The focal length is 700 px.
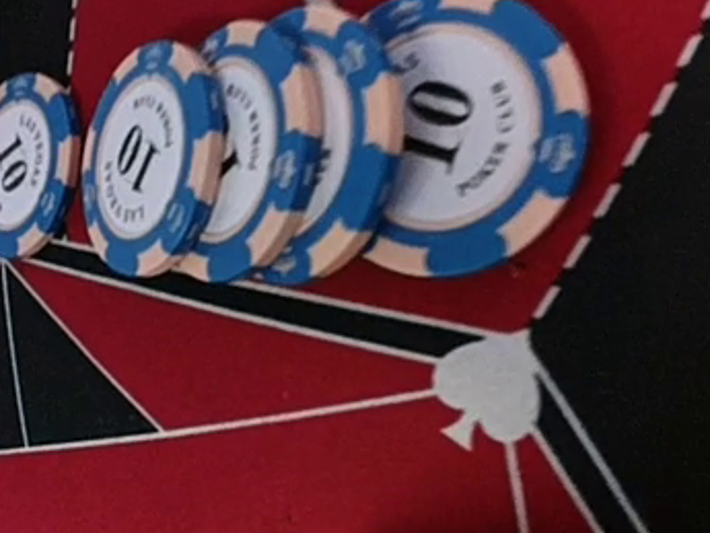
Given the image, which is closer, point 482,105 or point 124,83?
point 482,105

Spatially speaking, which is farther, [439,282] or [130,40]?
[130,40]

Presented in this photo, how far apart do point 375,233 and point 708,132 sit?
0.149ft

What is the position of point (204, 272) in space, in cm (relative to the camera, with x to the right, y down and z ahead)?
(-2.2, 0.1, 10.4)

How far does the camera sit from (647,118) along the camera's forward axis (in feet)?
0.27

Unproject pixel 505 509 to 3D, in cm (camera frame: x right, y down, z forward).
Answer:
(2.0, 3.3, 9.0)

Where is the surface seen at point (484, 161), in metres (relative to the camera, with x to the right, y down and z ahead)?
(0.016, -0.013, 0.086)

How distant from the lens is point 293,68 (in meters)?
0.09

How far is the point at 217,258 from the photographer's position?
10.1 centimetres

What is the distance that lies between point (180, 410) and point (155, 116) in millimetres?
49

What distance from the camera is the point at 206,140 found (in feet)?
0.33

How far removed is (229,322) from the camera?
0.363 ft

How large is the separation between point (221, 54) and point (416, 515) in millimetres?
74

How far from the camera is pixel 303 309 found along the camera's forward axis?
105mm

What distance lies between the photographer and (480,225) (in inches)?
3.40

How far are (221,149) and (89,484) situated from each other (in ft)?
0.23

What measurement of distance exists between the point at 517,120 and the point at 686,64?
2.4cm

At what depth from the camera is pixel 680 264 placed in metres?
0.08

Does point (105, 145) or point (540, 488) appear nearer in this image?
point (540, 488)

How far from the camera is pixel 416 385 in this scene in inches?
3.79

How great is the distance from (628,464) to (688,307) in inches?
0.83
